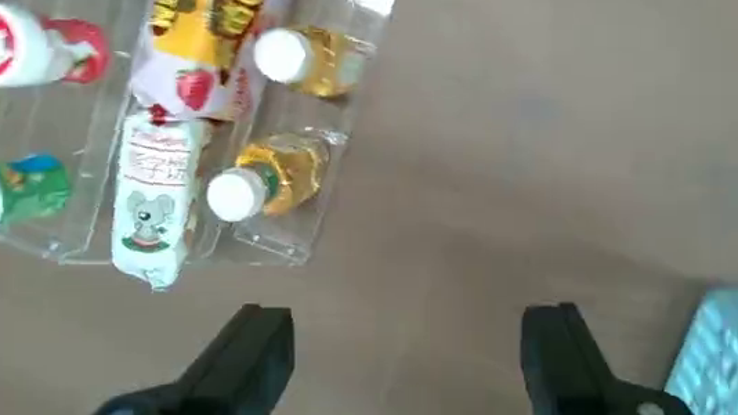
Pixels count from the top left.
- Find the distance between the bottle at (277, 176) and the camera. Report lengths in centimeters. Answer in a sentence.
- The bottle at (277, 176) appears at a camera distance of 45.8 cm.
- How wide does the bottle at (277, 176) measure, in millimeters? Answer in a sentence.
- The bottle at (277, 176) measures 68 mm across.
